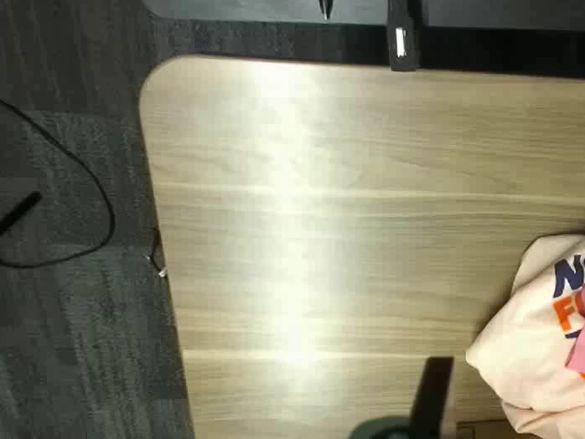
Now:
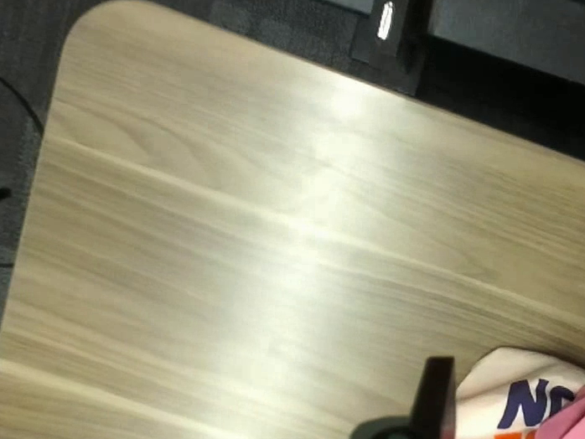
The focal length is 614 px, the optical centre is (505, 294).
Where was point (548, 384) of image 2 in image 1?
[581, 257]
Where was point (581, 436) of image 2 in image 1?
out of view
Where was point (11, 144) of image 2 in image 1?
[17, 150]
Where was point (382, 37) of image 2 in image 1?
[401, 54]
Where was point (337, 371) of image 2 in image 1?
[421, 289]
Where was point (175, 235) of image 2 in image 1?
[273, 228]
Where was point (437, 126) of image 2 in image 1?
[440, 86]
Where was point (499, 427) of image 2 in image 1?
[554, 296]
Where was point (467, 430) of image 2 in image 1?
[531, 306]
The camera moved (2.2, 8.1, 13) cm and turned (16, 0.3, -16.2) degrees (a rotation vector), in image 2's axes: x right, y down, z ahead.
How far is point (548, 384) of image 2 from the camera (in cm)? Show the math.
Same point in image 1: (581, 257)
Lens distortion: small
With the camera's turn undone = (581, 257) rotated by (-16, -0.3, 16.2) degrees = (563, 452)
Parallax in y = 452 - 384 = 68 px
Pixels from centre = 452 - 294 = 158 px
Depth = (focal length × move down - pixels from centre × move ahead) / parallax = (614 × 8.1 - 158 × 13) / 68 = (4973.4 - 2054) / 68 = 2919.4 / 68 = 42.9 cm
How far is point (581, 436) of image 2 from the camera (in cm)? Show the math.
Same point in image 1: out of view, so can't triangulate
Depth by eye ≈ 41.0 cm
